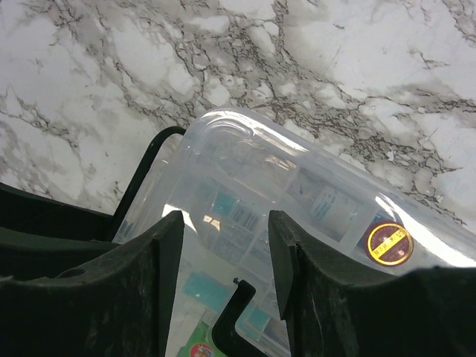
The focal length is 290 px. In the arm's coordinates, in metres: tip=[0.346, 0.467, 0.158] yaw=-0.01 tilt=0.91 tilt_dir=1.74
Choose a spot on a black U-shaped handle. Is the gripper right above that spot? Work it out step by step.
Black U-shaped handle: at (227, 340)
Where the gripper would land: (230, 213)
Gap right in the image ~ -0.002 m
Gap up in the image ~ -0.070 m
Image right, in the arm's axes = (cos(yaw), sin(yaw)) = (cos(-0.01), sin(-0.01)) = (1.000, -0.010)
Image up, in the arm's axes = (-sin(yaw), cos(yaw)) = (0.010, 1.000)
Move = gap right * image right + gap up * image up = -0.002 * (1.000, -0.010) + (-0.070) * (0.010, 1.000) = (-0.003, -0.070) m
New position = tip + move = (0.346, 0.467) + (-0.003, -0.070) = (0.343, 0.397) m
Length of the move = sqrt((-0.003)**2 + (-0.070)**2) = 0.070 m
Lined up (within 0.02 m)? 0.070 >= 0.02, so no
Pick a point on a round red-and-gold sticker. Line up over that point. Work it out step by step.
Round red-and-gold sticker: at (389, 241)
Where the gripper would land: (230, 213)
Gap right in the image ~ 0.080 m
Gap up in the image ~ -0.013 m
Image right, in the arm's axes = (cos(yaw), sin(yaw)) = (cos(-0.01), sin(-0.01)) = (1.000, -0.010)
Image up, in the arm's axes = (-sin(yaw), cos(yaw)) = (0.010, 1.000)
Move = gap right * image right + gap up * image up = 0.080 * (1.000, -0.010) + (-0.013) * (0.010, 1.000) = (0.080, -0.014) m
New position = tip + move = (0.346, 0.467) + (0.080, -0.014) = (0.426, 0.453) m
Length of the move = sqrt(0.080**2 + (-0.014)**2) = 0.081 m
Lined up already (within 0.02 m)? 0.081 >= 0.02, so no
